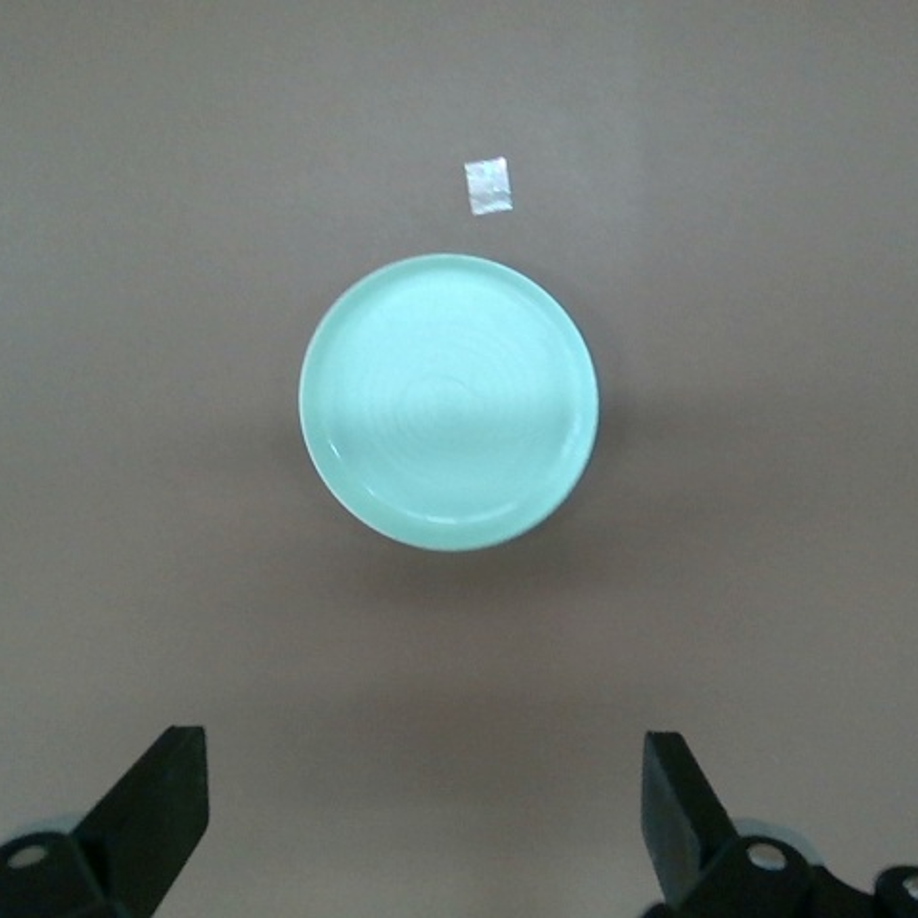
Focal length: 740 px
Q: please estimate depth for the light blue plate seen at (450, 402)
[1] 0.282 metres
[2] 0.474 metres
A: [2]
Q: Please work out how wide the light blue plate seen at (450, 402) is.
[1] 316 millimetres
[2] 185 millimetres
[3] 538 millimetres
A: [2]
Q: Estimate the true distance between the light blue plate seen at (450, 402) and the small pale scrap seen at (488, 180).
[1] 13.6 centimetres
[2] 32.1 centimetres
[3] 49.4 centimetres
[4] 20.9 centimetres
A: [1]
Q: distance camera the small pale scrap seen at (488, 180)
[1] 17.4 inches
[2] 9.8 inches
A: [1]
